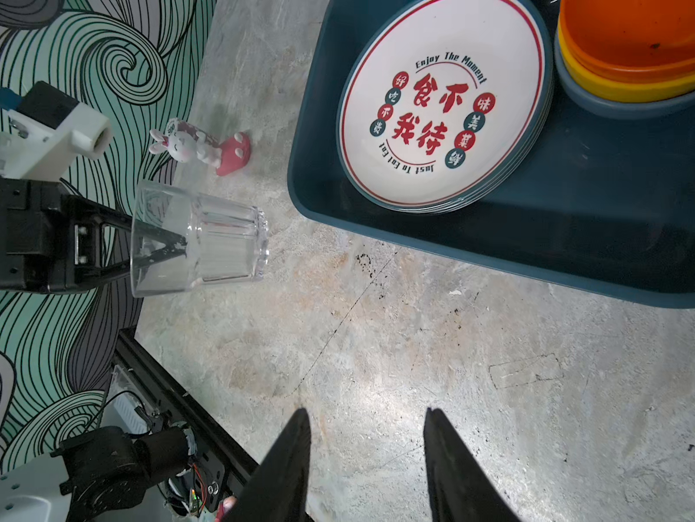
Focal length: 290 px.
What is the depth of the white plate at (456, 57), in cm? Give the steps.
Physical size ~ 19.0 cm
Edges: (340, 104), (537, 104)
Apparent size = 537 - 340 = 197 px
Depth = focal length * physical size / apparent size = 290 * 19.0 / 197 = 28.0 cm
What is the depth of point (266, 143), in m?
0.45
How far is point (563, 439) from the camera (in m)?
0.23
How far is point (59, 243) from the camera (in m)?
0.21
